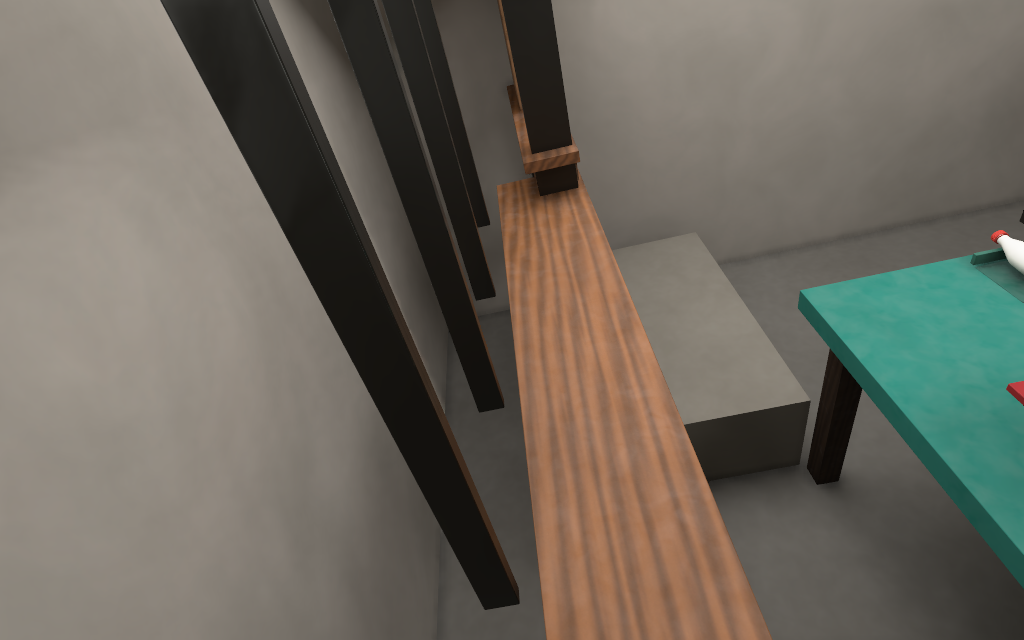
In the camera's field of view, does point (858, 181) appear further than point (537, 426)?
Yes

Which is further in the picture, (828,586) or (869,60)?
(869,60)

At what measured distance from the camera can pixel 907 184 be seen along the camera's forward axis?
2.588 meters

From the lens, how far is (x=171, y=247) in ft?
2.751

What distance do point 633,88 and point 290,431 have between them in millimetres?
1881

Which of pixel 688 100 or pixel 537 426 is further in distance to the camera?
pixel 688 100

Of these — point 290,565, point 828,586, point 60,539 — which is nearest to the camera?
point 60,539

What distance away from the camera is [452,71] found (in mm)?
2152

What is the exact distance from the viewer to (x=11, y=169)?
1.978 feet

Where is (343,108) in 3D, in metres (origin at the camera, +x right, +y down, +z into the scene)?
(-0.566, -0.710, 1.854)

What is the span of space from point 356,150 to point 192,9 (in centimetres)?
168.9

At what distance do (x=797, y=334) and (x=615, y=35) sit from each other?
1.416 metres

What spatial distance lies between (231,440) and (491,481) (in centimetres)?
130.5

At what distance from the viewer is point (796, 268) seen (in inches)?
104.20

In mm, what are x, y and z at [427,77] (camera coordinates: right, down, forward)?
(-155, -444, 1012)

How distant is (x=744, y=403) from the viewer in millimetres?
1706

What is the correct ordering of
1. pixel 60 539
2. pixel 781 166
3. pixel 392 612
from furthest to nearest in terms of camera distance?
pixel 781 166 > pixel 392 612 > pixel 60 539

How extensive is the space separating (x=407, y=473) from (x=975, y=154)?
284.6 centimetres

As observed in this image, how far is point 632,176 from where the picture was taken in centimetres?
247.0

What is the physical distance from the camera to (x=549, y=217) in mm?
1570

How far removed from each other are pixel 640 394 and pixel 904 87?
222.4 cm

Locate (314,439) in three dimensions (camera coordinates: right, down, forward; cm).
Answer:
(-41.6, 25.2, 116.3)

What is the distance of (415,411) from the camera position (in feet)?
1.666
